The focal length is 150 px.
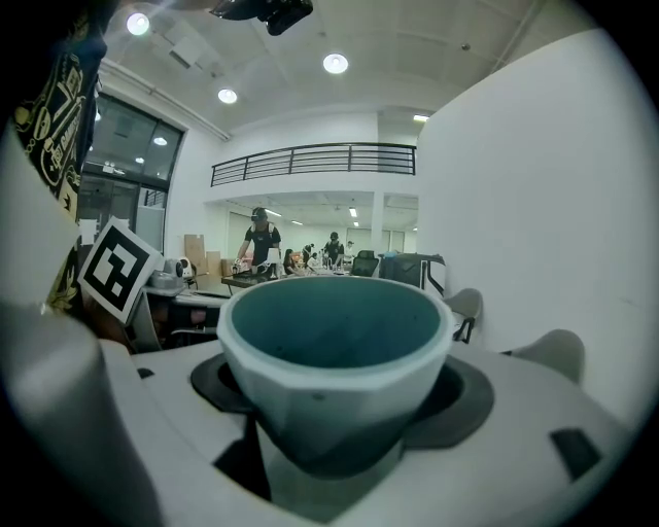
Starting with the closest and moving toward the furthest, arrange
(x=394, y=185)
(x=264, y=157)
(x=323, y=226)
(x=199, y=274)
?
(x=394, y=185)
(x=264, y=157)
(x=199, y=274)
(x=323, y=226)

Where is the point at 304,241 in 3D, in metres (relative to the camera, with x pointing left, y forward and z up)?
(1.364, 7.178, 0.923)

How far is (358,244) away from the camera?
7357 millimetres

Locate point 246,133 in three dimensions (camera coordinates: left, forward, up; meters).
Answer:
(2.912, 3.942, 4.294)

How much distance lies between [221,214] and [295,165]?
3.687 m

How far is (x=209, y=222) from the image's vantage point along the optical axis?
4.646 m

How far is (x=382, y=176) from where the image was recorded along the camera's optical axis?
3.069 metres

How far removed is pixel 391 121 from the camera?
3693mm

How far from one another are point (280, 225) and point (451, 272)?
716.9cm

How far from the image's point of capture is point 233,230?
591.8 cm

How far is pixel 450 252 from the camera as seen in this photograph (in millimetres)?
1698

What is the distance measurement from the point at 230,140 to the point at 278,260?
223.66 inches

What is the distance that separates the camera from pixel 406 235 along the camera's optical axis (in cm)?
709.3

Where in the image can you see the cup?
(335, 346)

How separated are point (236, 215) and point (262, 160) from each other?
10.337 ft

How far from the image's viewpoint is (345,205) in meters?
4.542

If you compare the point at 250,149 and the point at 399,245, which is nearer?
the point at 250,149

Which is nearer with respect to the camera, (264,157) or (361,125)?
(361,125)
